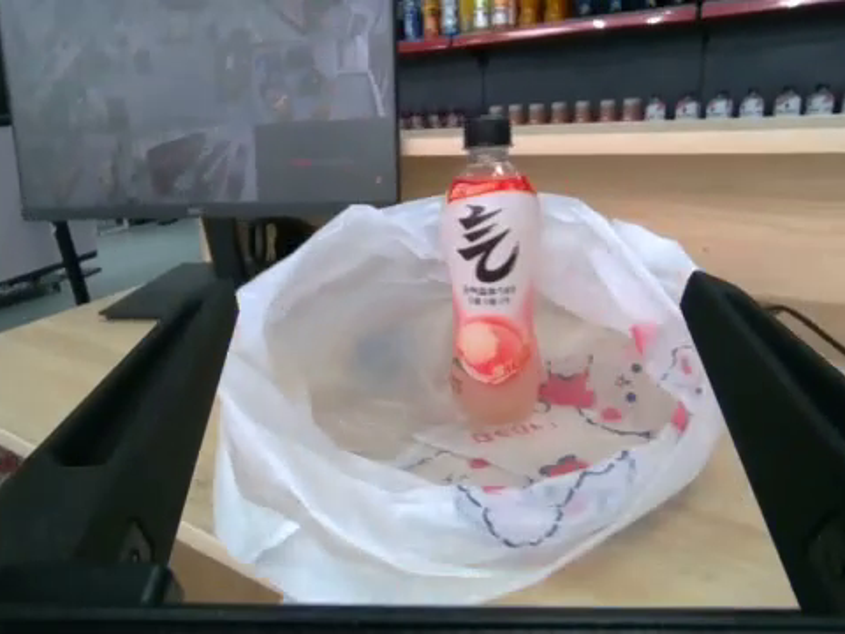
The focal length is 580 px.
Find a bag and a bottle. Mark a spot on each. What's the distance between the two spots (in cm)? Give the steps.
Bag: pixel (367, 516), depth ≈ 31.5 cm
Bottle: pixel (492, 212), depth ≈ 36.2 cm
Difference in the image plane ≈ 18.9 cm
Depth difference = 36.2 − 31.5 = 4.7 cm
Total distance = √(difference in the image plane² + depth difference²) = √(18.9² + 4.7²) = 19.5 cm
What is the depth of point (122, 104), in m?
0.675
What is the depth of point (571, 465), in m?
0.375
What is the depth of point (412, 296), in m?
0.477
